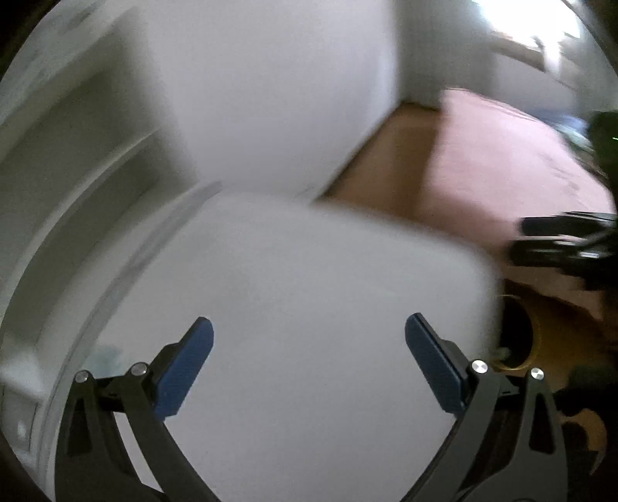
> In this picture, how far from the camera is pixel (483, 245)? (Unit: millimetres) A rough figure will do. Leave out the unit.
535
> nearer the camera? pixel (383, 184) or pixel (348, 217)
pixel (348, 217)
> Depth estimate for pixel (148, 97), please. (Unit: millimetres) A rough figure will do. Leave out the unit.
226
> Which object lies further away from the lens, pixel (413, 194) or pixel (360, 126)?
pixel (360, 126)
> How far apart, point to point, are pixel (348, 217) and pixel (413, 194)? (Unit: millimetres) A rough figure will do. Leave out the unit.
1164
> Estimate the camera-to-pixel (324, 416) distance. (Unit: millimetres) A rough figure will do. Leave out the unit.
143
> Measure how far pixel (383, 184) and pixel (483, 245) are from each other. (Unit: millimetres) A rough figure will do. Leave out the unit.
879
